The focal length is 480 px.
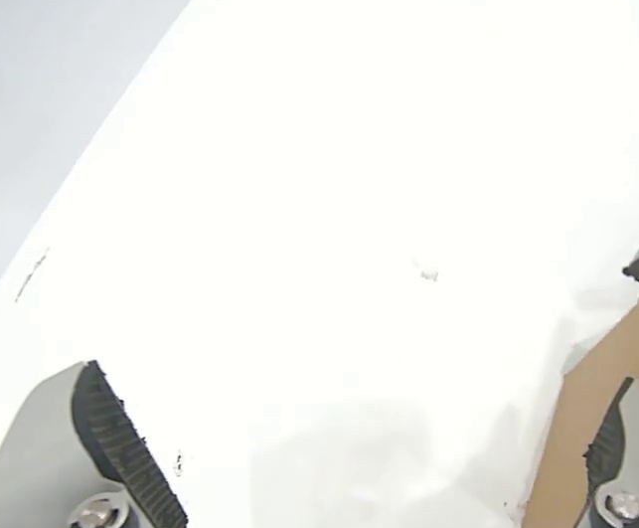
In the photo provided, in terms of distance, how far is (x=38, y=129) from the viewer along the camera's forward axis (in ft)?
4.699

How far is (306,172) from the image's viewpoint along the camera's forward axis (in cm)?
30.8

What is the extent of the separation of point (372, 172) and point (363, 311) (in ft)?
0.305

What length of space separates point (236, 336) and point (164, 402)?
49mm

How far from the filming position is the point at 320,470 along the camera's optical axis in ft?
0.697

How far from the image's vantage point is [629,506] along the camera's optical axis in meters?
0.071

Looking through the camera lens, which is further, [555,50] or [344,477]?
[555,50]

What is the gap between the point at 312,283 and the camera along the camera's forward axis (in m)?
0.267

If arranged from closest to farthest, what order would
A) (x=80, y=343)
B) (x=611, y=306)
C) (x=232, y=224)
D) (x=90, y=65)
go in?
(x=611, y=306)
(x=80, y=343)
(x=232, y=224)
(x=90, y=65)

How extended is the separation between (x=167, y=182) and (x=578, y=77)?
0.273 m

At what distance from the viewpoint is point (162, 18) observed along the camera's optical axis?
161.8 centimetres

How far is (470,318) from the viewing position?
0.242 meters

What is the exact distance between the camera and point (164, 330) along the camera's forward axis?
265mm

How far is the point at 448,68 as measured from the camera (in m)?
0.338

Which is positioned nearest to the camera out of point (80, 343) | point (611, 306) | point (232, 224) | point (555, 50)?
point (611, 306)

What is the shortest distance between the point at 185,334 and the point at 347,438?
4.10 inches

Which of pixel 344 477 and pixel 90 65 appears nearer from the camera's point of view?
pixel 344 477

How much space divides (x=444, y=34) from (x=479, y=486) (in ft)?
0.995

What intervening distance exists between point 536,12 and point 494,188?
0.161 meters

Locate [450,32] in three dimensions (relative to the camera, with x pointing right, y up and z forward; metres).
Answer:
(0.092, 0.160, 0.355)

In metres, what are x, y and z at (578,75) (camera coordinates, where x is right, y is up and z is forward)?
(0.171, 0.126, 0.320)

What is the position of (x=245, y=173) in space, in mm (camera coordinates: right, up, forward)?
(-44, 53, 315)

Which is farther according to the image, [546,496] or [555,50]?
[555,50]
